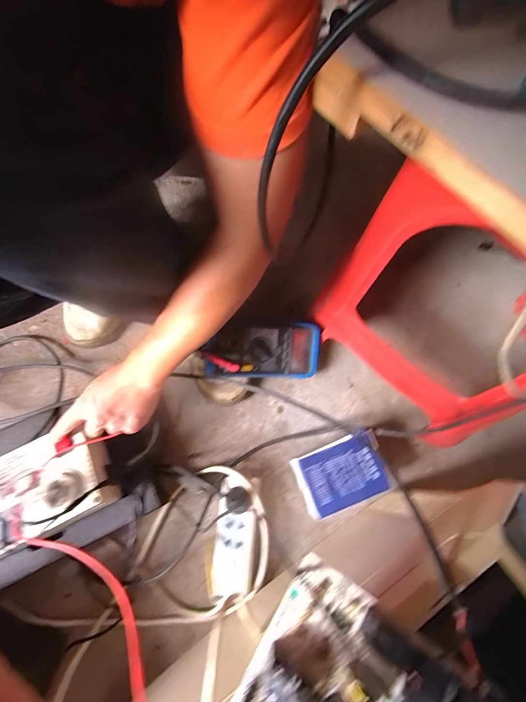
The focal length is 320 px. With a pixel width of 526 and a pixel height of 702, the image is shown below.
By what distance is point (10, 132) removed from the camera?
0.467ft

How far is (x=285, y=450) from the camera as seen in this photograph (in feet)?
1.766

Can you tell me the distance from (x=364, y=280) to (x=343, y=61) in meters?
0.256

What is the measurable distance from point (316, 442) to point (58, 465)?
38.3cm

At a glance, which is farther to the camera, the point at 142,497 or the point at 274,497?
the point at 274,497

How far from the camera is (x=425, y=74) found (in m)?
0.170

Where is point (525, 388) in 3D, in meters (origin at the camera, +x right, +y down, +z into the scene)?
(0.288, 0.041, 0.350)

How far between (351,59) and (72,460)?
0.507 meters

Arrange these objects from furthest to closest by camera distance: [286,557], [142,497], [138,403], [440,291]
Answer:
[440,291], [286,557], [142,497], [138,403]

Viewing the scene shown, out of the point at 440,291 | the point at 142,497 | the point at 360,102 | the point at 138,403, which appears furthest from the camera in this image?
the point at 440,291

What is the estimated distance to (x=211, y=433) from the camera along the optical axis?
0.542m

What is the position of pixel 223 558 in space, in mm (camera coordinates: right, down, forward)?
(-57, 299, 458)

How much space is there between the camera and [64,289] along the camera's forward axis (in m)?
0.220

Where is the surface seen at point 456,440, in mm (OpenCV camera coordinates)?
(314, 145, 518)

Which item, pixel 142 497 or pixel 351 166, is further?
pixel 351 166

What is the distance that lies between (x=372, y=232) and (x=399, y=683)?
0.389 meters

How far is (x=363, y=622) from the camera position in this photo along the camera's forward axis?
0.208 m

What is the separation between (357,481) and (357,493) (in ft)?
0.049

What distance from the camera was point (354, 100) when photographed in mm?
199

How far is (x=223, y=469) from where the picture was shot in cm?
49.4

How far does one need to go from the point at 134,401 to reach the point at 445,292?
63.1 cm

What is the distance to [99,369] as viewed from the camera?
581 mm
